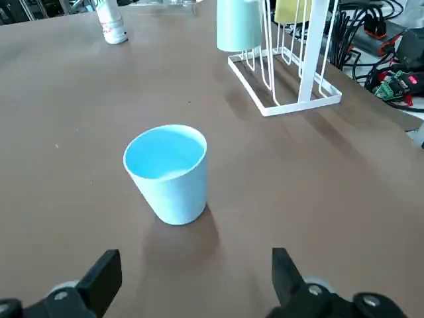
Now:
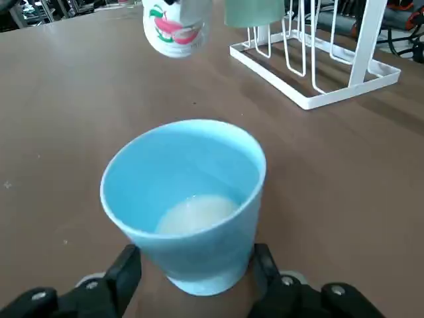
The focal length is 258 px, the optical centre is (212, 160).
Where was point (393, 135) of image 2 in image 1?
[314, 141]
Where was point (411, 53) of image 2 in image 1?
[365, 79]
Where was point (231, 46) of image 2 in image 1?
[229, 57]
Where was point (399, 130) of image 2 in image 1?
[320, 139]
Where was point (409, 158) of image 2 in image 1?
[315, 158]
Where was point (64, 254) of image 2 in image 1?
[89, 191]
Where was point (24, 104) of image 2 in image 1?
[66, 89]
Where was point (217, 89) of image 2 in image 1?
[208, 93]
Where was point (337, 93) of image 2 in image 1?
[288, 106]
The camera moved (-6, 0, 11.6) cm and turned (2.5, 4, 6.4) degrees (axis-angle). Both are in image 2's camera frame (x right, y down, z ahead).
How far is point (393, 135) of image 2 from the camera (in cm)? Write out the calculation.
Same point in image 1: (314, 141)
Lens distortion: small
With the camera's turn undone = (314, 141) rotated by (-2.5, -4, -6.4) degrees = (291, 143)
Disparity in x = 291 - 393 = -102 px
Pixels from centre = 291 - 212 = 79 px
Depth = (focal length * move right - pixels from centre * move ahead) / disparity = (258 * (-6) - 79 * 11.6) / (-102) = (-1548 - 916.4) / (-102) = -2464.4 / (-102) = 24.2 cm
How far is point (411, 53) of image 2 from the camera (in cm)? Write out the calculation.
Same point in image 1: (365, 79)
Lens distortion: small
With the camera's turn undone = (365, 79) rotated by (-2.5, -4, -6.4) degrees = (331, 79)
Disparity in x = 331 - 411 = -80 px
Pixels from centre = 331 - 212 = 119 px
Depth = (focal length * move right - pixels from centre * move ahead) / disparity = (258 * (-6) - 119 * 11.6) / (-80) = (-1548 - 1380.4) / (-80) = -2928.4 / (-80) = 36.6 cm
